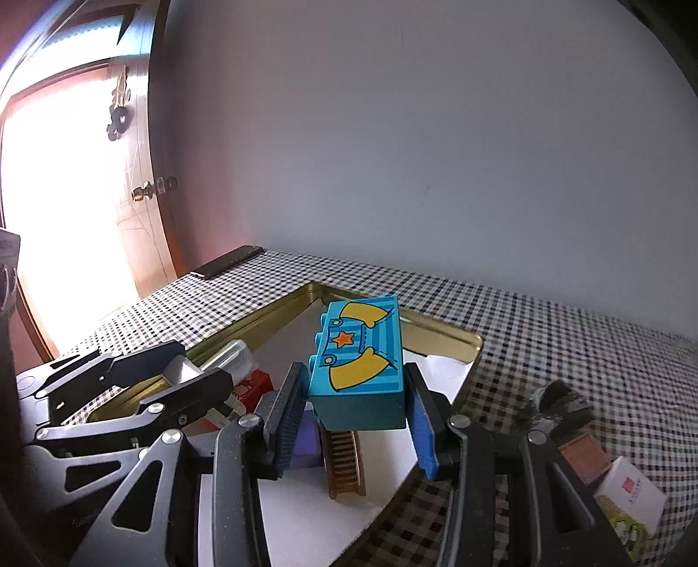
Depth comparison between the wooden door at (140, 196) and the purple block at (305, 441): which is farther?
The wooden door.
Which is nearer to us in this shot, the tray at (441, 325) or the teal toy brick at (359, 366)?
The teal toy brick.
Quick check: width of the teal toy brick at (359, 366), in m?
0.038 m.
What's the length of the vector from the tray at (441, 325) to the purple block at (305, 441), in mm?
137 mm.
